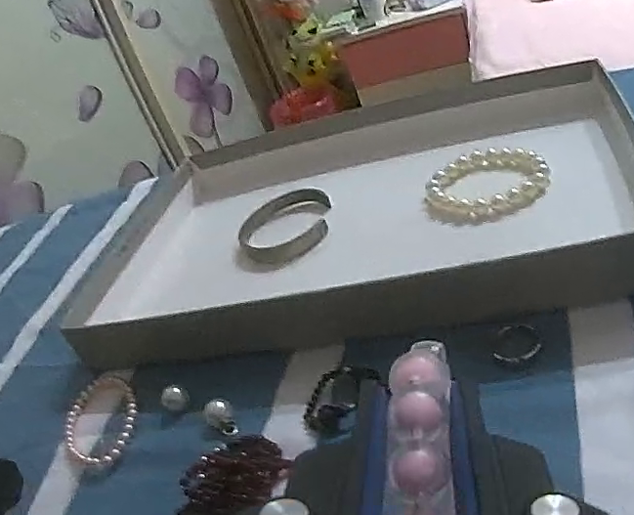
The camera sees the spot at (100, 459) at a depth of 0.3 metres.
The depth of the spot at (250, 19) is 2.3 metres.
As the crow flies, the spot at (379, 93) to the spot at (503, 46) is 0.7 metres.
